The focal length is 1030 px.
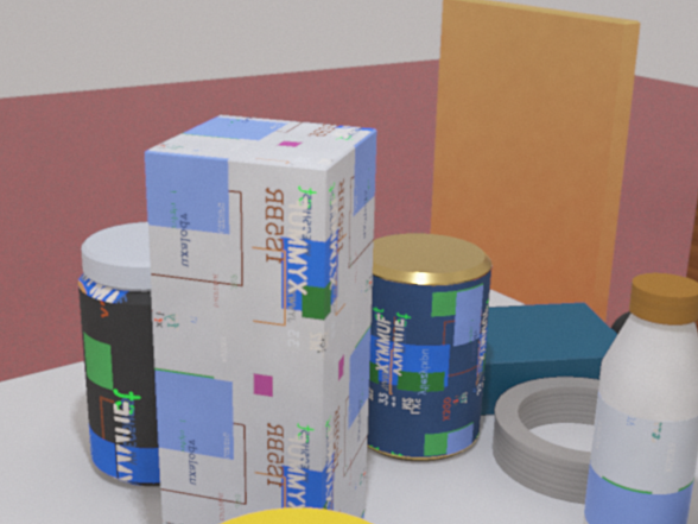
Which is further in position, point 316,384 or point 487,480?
point 487,480

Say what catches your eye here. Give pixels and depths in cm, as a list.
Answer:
- box (260, 319): 40.6 cm
- can (426, 346): 53.5 cm
- bottle (647, 430): 44.5 cm

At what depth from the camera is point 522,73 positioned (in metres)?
1.868

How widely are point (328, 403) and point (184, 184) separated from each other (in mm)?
105

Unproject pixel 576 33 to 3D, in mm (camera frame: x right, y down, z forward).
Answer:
(388, -389, 1752)

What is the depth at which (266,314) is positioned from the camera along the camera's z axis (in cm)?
40.5

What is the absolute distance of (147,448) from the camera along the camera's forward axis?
1.707 feet

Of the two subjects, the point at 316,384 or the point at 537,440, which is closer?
the point at 316,384

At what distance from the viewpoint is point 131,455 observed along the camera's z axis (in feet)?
1.714

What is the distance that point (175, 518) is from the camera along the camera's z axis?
0.450 meters

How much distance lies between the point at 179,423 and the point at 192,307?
0.054m

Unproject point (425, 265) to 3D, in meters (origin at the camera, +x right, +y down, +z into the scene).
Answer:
(0.040, 0.002, 0.537)

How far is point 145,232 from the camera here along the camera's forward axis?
0.534 m

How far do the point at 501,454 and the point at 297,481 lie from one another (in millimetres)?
166

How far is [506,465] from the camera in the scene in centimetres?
55.1

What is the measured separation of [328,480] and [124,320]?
13.5cm

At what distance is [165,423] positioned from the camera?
1.428 feet
